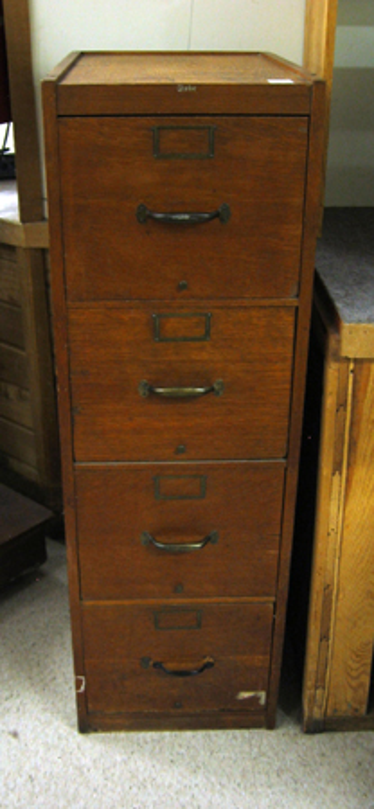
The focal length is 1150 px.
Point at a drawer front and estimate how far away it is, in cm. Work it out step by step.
Pixel: (184, 189)
Edges: (63, 211), (302, 202)
Apparent span = √((302 - 63)² + (211 - 202)²) = 239 px
Physical span ≈ 36.3 cm
Distance = focal length × physical span / apparent span = 1150 × 36.3 / 239 = 174.7 cm
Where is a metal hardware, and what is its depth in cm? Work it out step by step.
Pixel: (182, 216)
Edges: (137, 216), (231, 214)
Apparent span = √((231 - 137)² + (216 - 214)²) = 94 px
Physical span ≈ 14.2 cm
Distance = focal length × physical span / apparent span = 1150 × 14.2 / 94 = 173.7 cm
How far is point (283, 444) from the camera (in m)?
1.92
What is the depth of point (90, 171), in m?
1.72
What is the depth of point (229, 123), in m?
1.70
